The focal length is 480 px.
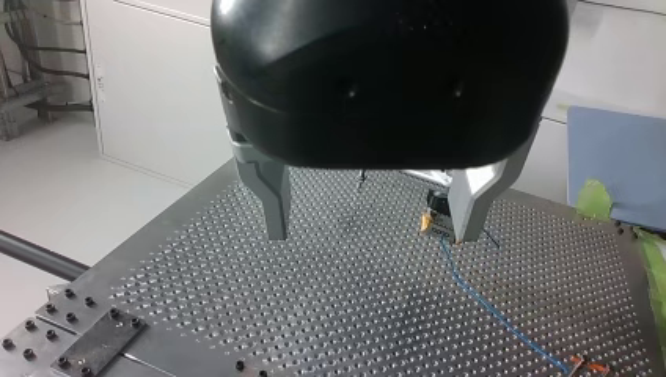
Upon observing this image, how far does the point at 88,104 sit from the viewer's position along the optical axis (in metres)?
2.199

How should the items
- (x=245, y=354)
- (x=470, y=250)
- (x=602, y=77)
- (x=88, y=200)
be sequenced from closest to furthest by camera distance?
(x=245, y=354), (x=470, y=250), (x=602, y=77), (x=88, y=200)

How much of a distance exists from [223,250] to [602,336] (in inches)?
22.89

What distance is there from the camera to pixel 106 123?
1.974 metres

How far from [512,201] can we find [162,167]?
1473 mm

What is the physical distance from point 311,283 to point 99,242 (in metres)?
1.250

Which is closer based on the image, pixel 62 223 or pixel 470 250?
pixel 470 250

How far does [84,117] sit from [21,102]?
34.2cm

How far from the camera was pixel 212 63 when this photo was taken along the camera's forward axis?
1.652m

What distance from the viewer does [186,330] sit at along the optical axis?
1.938 ft

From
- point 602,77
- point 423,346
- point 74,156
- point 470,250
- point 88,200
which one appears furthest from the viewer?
point 74,156

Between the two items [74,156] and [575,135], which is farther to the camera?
[74,156]

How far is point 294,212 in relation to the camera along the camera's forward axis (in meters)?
0.840

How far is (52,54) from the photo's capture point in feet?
6.737

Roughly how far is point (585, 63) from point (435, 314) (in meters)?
1.036

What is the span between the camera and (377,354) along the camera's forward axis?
613 mm

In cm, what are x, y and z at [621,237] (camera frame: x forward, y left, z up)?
(96.3, -56.8, -7.0)

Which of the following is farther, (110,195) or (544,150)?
(110,195)

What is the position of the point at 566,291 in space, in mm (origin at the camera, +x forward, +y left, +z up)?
(791, -376, -145)

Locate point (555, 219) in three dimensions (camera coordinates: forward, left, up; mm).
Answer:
(978, -442, -32)

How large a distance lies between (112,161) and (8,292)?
2.421ft

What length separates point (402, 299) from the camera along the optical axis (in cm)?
70.7

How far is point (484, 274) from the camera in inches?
31.12
